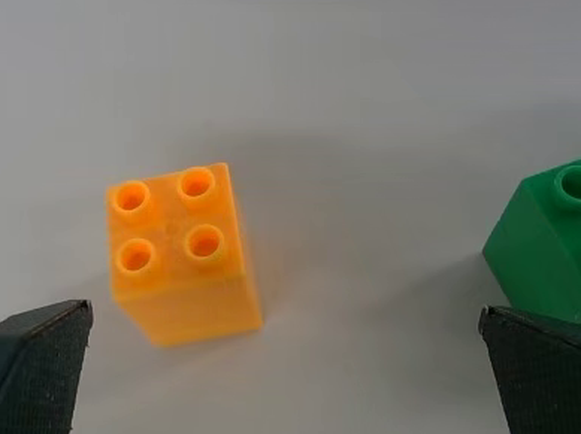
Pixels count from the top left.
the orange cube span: 0.047 m
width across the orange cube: 0.033 m
